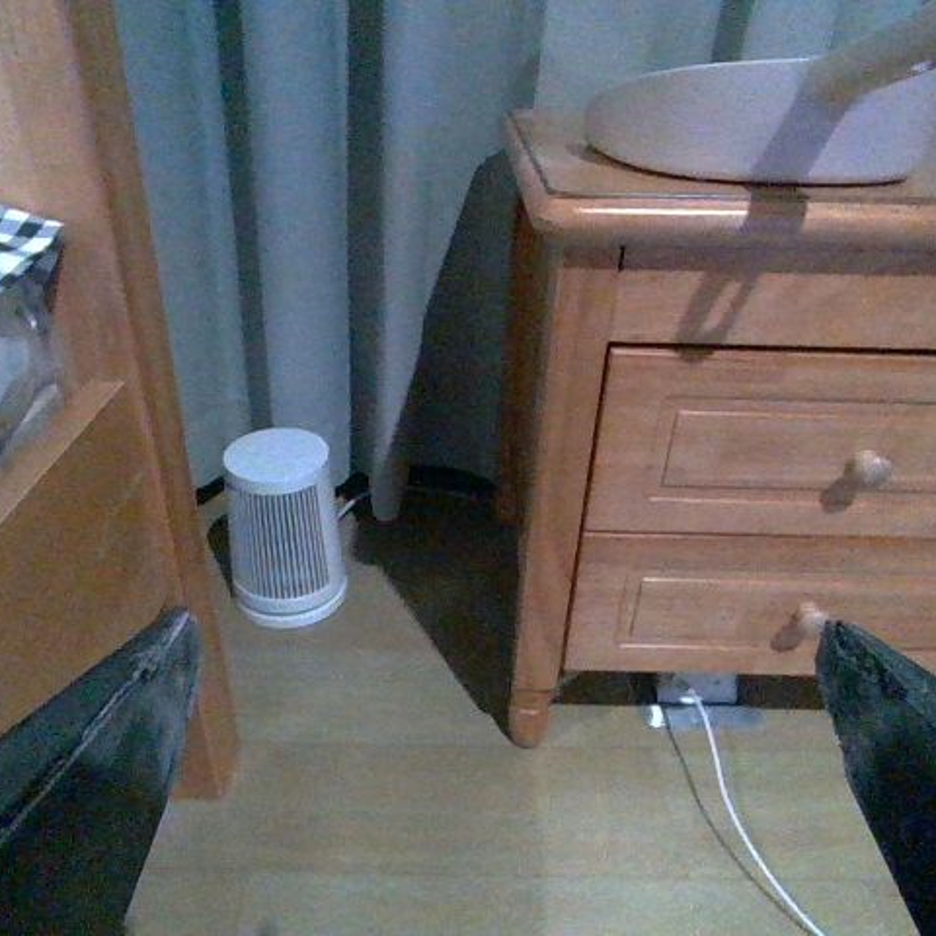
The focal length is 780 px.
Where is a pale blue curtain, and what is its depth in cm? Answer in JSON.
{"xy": [322, 215], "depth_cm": 76.3}
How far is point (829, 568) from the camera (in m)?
0.563
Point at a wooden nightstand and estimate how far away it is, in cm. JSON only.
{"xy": [788, 449], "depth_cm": 51.7}
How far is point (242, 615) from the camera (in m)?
0.870
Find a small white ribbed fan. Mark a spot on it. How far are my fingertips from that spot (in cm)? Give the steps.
Where the fingertips would meet: at (506, 642), depth: about 10.2 cm
Small white ribbed fan: at (283, 529), depth: about 81.1 cm
Ahead = object depth - fingertip depth = 81.1 - 10.2 = 70.9 cm
Right of the fingertips: about -16.9 cm
Down from the fingertips: about 3.2 cm
Total distance = sqrt(ahead^2 + right^2 + down^2) = sqrt(70.9^2 + (-16.9)^2 + 3.2^2) = 73.0 cm
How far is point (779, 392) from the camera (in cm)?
50.1
